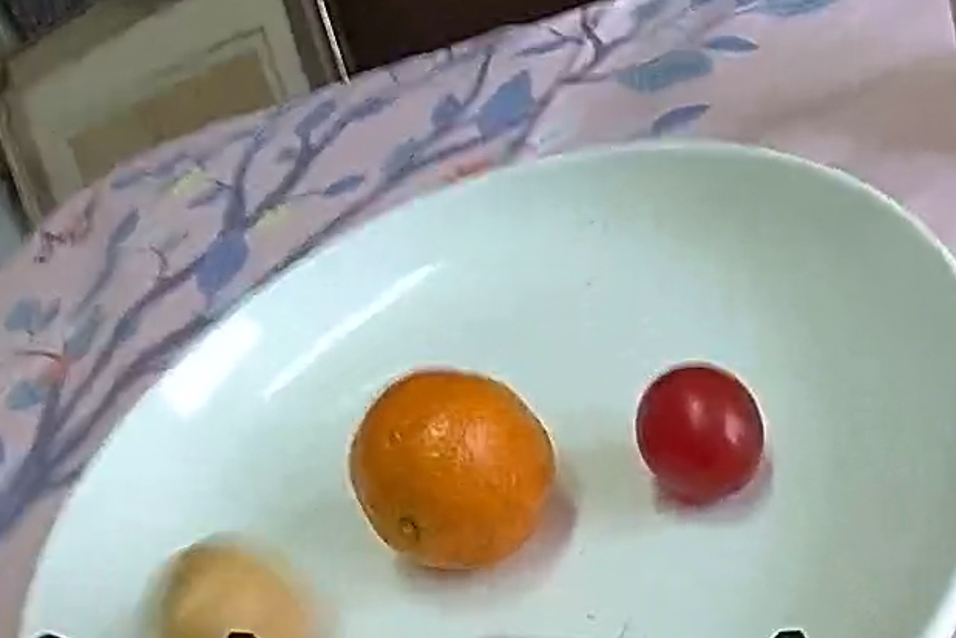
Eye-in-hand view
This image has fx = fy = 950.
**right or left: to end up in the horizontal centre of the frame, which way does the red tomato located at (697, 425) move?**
left

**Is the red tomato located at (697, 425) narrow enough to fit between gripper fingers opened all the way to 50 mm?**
yep

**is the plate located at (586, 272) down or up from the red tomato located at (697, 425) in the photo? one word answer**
up

